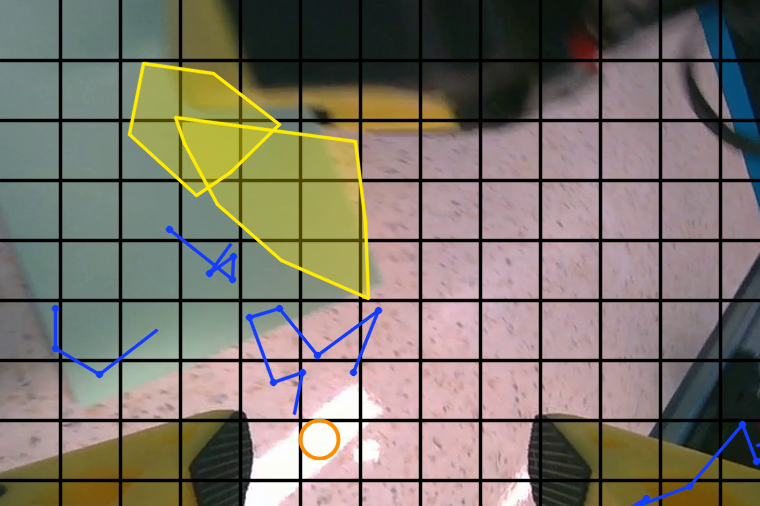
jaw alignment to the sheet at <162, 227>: 7.4 cm to the left; 0.6 cm up
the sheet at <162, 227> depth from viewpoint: 16.2 cm
